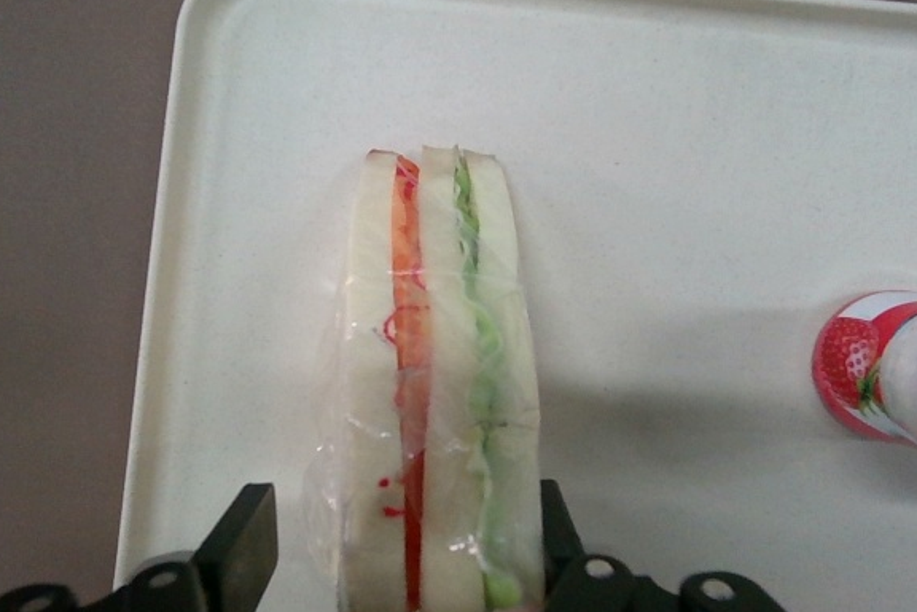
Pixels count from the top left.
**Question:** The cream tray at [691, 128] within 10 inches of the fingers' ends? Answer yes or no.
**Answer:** Yes

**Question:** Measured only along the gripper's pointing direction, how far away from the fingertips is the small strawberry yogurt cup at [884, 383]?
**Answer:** 0.010 metres

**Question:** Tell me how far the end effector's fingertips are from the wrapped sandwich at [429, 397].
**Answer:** 0.039 metres

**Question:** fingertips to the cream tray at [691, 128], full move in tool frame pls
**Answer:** Right by 0.098 metres; up by 0.095 metres; forward by 0.063 metres

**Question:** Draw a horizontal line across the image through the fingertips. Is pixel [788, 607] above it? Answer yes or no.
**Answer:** No

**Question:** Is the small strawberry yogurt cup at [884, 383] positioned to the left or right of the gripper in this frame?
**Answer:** Right

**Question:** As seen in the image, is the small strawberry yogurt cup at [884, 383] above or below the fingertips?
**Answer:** Above

